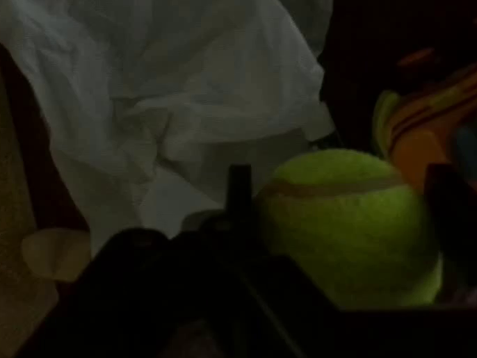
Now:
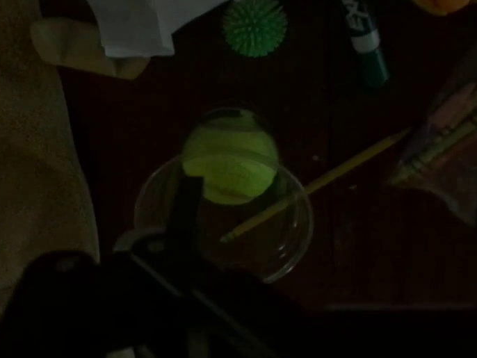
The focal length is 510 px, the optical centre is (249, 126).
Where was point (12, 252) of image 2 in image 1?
out of view
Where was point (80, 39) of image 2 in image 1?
[72, 251]
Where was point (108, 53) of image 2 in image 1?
hidden
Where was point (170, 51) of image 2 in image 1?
hidden
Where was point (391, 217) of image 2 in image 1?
out of view
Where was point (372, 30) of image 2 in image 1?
hidden
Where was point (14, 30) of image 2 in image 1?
[9, 244]
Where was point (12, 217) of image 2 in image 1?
out of view
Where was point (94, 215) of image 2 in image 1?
out of view
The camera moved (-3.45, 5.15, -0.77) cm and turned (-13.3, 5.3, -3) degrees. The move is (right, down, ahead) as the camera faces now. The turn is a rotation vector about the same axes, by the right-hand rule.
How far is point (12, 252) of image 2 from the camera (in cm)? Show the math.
Match in image 1: out of view, so can't triangulate
Depth by eye ~ 40.2 cm
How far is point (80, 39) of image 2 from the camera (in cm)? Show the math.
Match in image 1: (72, 251)
Lens distortion: small
Corrected for the turn = (72, 251) rotated by (13.3, -5.3, 3) degrees = (19, 122)
Shift in y = 122 - 39 = 83 px
Pixels from centre = 122 - 126 = -4 px
Depth = (focal length * move down - pixels from centre * move ahead) / shift = (510 * 5.15 - (-4) * (-0.77)) / 83 = (2626.5 - 3.08) / 83 = 2623.42 / 83 = 31.6 cm
